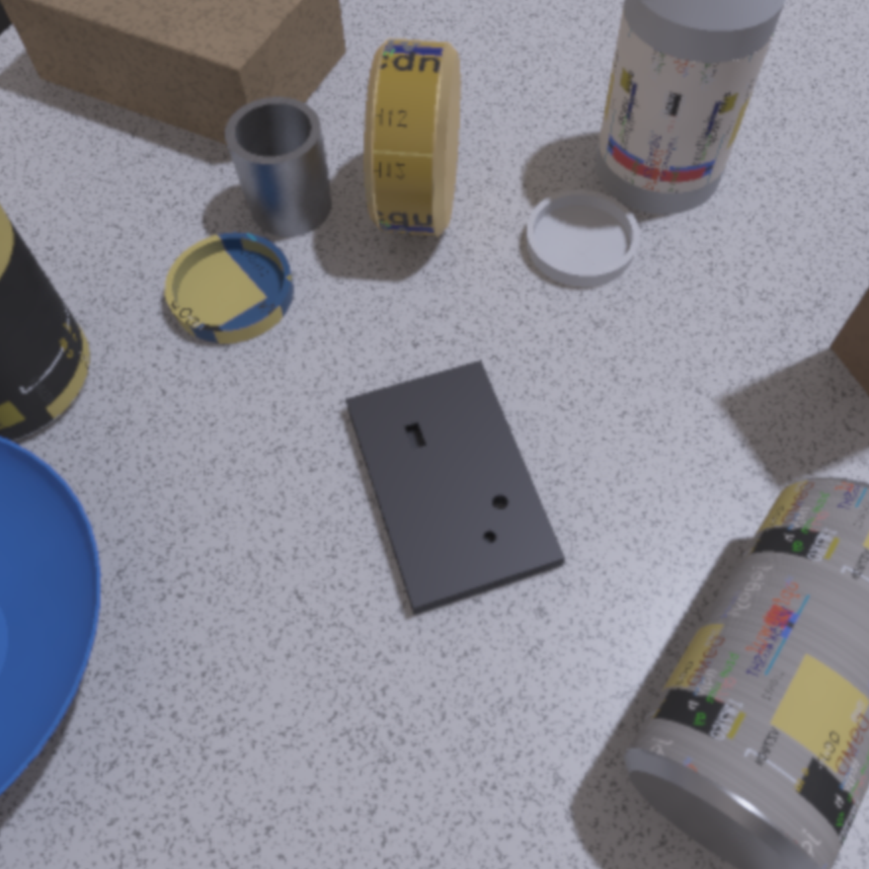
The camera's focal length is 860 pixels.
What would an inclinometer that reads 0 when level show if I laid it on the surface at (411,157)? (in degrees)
57°

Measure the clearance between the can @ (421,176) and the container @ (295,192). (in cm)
2.5 centimetres

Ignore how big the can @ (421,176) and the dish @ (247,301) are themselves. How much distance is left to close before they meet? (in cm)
4.4 centimetres

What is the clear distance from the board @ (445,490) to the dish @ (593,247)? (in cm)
6.2 centimetres

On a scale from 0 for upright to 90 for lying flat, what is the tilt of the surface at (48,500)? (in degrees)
44°

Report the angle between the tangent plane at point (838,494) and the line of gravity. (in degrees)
56°

